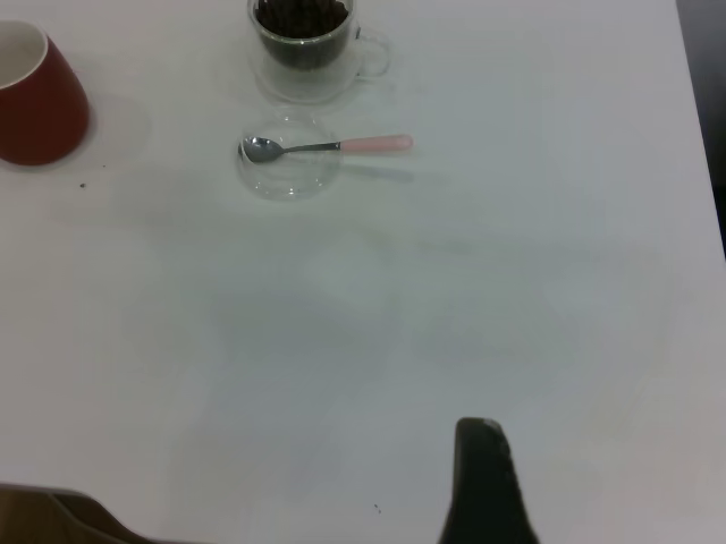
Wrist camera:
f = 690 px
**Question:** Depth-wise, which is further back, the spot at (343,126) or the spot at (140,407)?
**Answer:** the spot at (343,126)

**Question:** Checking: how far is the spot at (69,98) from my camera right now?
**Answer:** about 21.8 inches

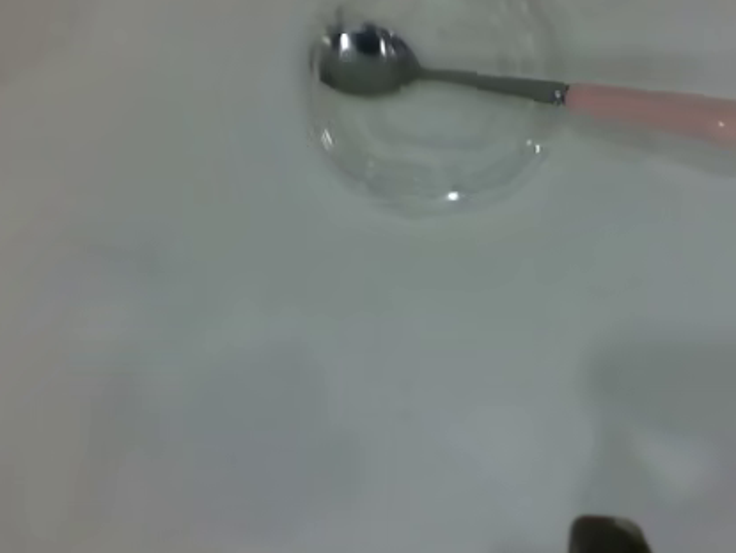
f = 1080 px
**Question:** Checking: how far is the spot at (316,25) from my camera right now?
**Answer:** about 14.9 inches

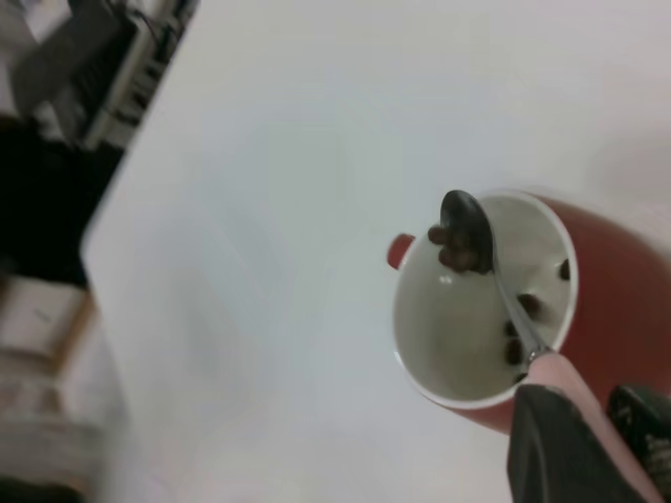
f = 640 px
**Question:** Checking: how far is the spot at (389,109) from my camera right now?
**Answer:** about 16.6 inches

